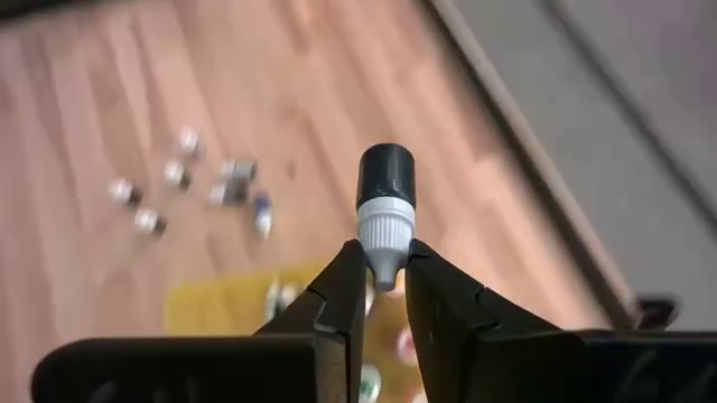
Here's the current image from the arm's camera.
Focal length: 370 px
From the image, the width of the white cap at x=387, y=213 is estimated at 0.013 meters.
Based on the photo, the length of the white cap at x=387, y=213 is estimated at 0.026 meters.
